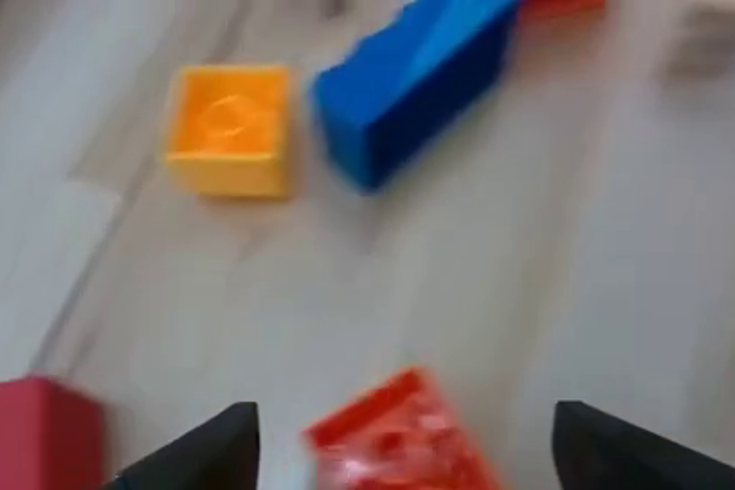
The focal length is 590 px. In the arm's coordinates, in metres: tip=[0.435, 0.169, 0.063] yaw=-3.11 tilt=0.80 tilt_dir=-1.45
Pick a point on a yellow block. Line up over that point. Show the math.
Yellow block: pixel (227, 137)
Where the gripper would land: (407, 464)
Error right in the image: about -0.046 m
Error up in the image: about 0.091 m
Image right, in the arm's axes = (cos(yaw), sin(yaw)) = (cos(-3.11), sin(-3.11)) = (-1.000, -0.032)
Image up, in the arm's axes = (-sin(yaw), cos(yaw)) = (0.032, -1.000)
Move = error right * image right + error up * image up = -0.046 * (-1.000, -0.032) + 0.091 * (0.032, -1.000) = (0.049, -0.090) m
Target = tip + move = (0.435, 0.169) + (0.049, -0.090) = (0.484, 0.079) m
Distance to move = sqrt(0.049^2 + (-0.090)^2) = 0.102 m
Lined up before moving (within 0.02 m)? 0.102 >= 0.02, so no
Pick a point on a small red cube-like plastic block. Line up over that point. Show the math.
Small red cube-like plastic block: pixel (15, 458)
Where the gripper would land: (407, 464)
Error right in the image: about -0.088 m
Error up in the image: about 0.001 m
Image right, in the arm's axes = (cos(yaw), sin(yaw)) = (cos(-3.11), sin(-3.11)) = (-1.000, -0.032)
Image up, in the arm's axes = (-sin(yaw), cos(yaw)) = (0.032, -1.000)
Move = error right * image right + error up * image up = -0.088 * (-1.000, -0.032) + 0.001 * (0.032, -1.000) = (0.088, 0.002) m
Target = tip + move = (0.435, 0.169) + (0.088, 0.002) = (0.523, 0.171) m
Distance to move = sqrt(0.088^2 + 0.002^2) = 0.088 m
Lined up before moving (within 0.02 m)? 0.088 >= 0.02, so no
